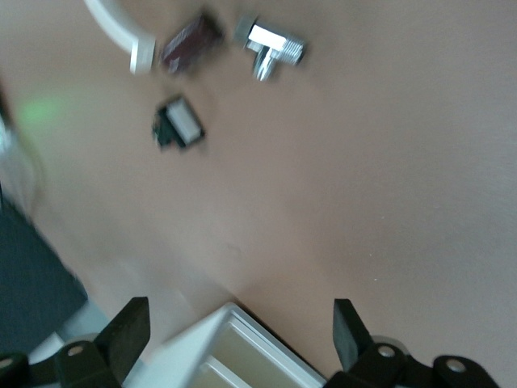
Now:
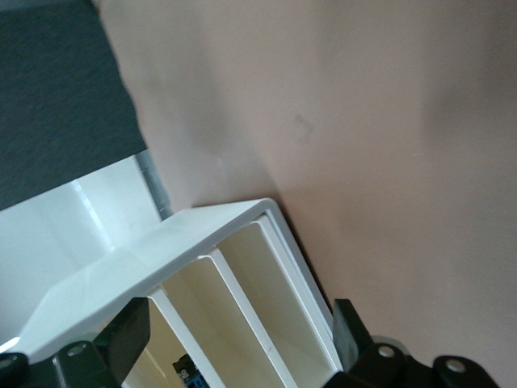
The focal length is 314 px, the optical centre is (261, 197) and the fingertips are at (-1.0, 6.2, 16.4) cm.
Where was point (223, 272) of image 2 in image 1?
[226, 375]
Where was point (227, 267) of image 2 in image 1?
[227, 370]
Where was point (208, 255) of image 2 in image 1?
[208, 365]
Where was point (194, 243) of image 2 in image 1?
[191, 361]
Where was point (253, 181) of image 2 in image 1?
[212, 296]
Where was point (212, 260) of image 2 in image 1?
[214, 368]
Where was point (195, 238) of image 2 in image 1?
[192, 357]
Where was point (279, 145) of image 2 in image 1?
[223, 265]
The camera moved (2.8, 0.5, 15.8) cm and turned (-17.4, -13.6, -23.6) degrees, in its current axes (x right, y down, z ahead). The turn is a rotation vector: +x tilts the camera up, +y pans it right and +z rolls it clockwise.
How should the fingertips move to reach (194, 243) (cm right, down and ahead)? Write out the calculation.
Same point in image 1: (191, 361)
Lens distortion: small
With the camera's turn undone = (191, 361) rotated by (17.4, 13.6, 23.6) degrees = (234, 230)
Disparity in x = 234 - 194 = 40 px
Pixels from centre = 234 - 261 = -27 px
Depth = (focal length * move right - pixels from centre * move ahead) / disparity = (314 * 2.8 - (-27) * 15.8) / 40 = (879.2 - (-426.6)) / 40 = 1305.8 / 40 = 32.6 cm
Right of the camera = (x - centre x) * depth / focal length = (194 - 261) * 32.6 / 314 = -7.0 cm
Down from the camera = (y - centre y) * depth / focal length = (243 - 197) * 32.6 / 314 = 4.8 cm
From the fingertips = (right, down, depth) - fingertips = (-7.0, 4.8, 32.6) - (-1.0, 6.2, 16.4) = (-6.0, -1.4, 16.2) cm
Between the fingers? no
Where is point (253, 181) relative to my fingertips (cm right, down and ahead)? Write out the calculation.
Same point in image 1: (212, 296)
Lens distortion: small
With the camera's turn undone = (212, 296) rotated by (17.4, 13.6, 23.6) degrees = (271, 188)
Disparity in x = 271 - 253 = 18 px
Pixels from centre = 271 - 261 = 10 px
Depth = (focal length * move right - pixels from centre * move ahead) / disparity = (314 * 2.8 - 10 * 15.8) / 18 = (879.2 - 158) / 18 = 721.2 / 18 = 40.1 cm
Right of the camera = (x - centre x) * depth / focal length = (253 - 261) * 40.1 / 314 = -1.0 cm
Down from the camera = (y - centre y) * depth / focal length = (181 - 197) * 40.1 / 314 = -2.0 cm
From the fingertips = (right, down, depth) - fingertips = (-1.0, -2.0, 40.1) - (-1.0, 6.2, 16.4) = (0.0, -8.2, 23.7) cm
Between the fingers? no
